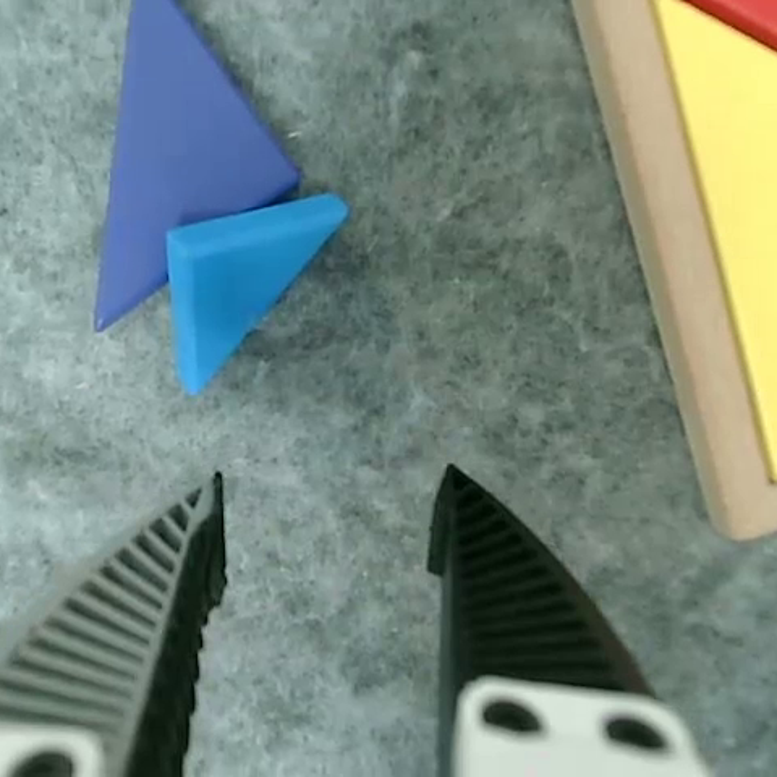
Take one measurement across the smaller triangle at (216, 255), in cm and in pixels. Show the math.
Actual span ≈ 2.3 cm
Edge pixels: (181, 226), (273, 303)
Span in the image = sqrt((273 - 181)^2 + (303 - 226)^2) = 120 px
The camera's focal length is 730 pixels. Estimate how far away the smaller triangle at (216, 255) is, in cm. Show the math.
Distance from the camera = focal length * actual span / span in the image = 730 * 2.3 / 120 = 14.0 cm
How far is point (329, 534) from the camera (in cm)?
15.9
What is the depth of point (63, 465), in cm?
15.6
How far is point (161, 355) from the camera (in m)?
0.152
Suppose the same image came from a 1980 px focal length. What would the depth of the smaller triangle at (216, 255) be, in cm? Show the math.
Distance from the camera = focal length * actual span / span in the image = 1980 * 2.3 / 120 = 38.0 cm
